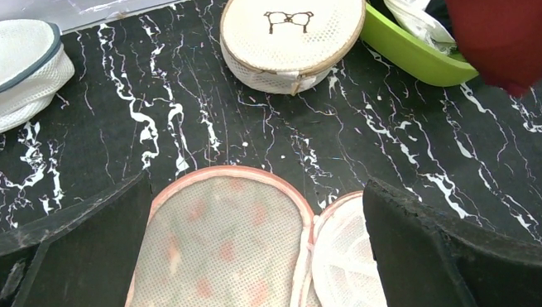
(1) the camera and the surface at column 472, row 86 less than 220 mm apart? True or false?
Solution: false
(2) Where along the depth axis is the surface at column 388, row 74, counting from the camera (mm)? Just the number.
Solution: 488
(3) Depth to the surface at column 391, row 158, please. Measure in mm. Just the number.
Solution: 439
(4) What's the depth of the surface at column 410, row 306 in this frame (mm)? Just the number.
Solution: 104
